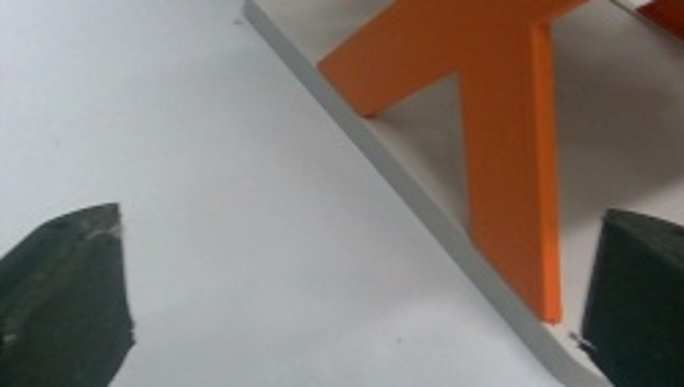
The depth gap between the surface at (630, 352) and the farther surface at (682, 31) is 0.28 metres.
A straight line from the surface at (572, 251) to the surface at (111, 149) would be 0.18 metres long.
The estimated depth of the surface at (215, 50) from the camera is 0.28 metres.
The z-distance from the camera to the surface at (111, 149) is 0.22 metres.
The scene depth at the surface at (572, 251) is 0.22 metres.
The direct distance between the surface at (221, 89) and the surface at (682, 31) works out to 0.28 metres.
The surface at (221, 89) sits 0.26 metres from the camera.
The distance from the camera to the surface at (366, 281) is 0.20 metres.
